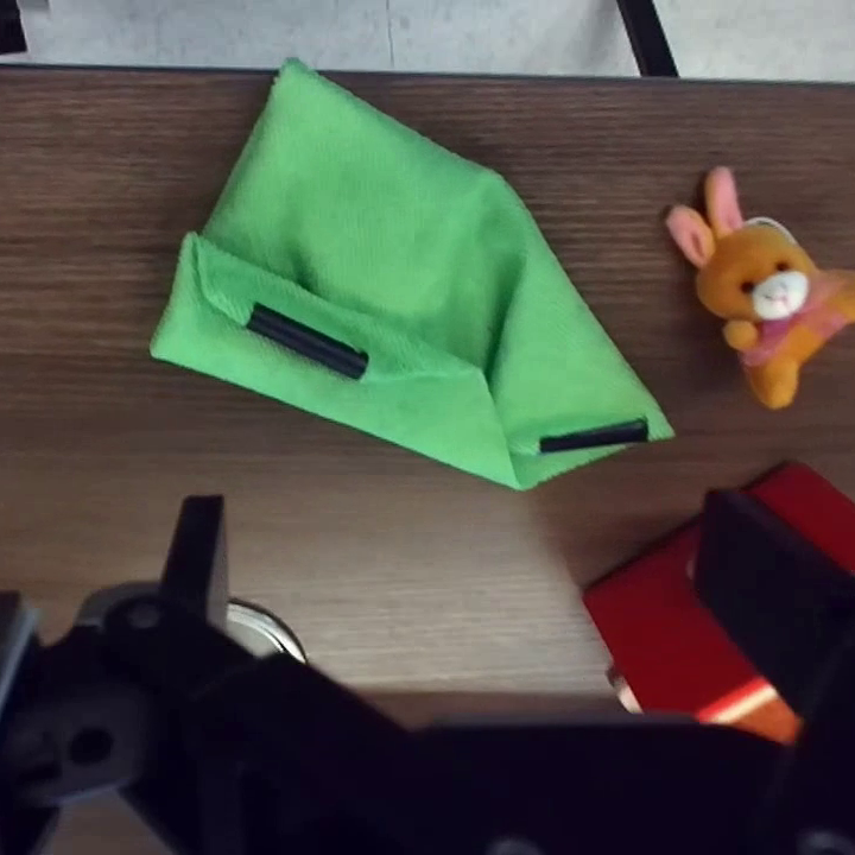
To reach the plush toy from the image centre, should the gripper move towards or away from the image's right edge?
towards
Of the two sideways gaps around the plush toy, is the gap to the left border the smaller one?
no
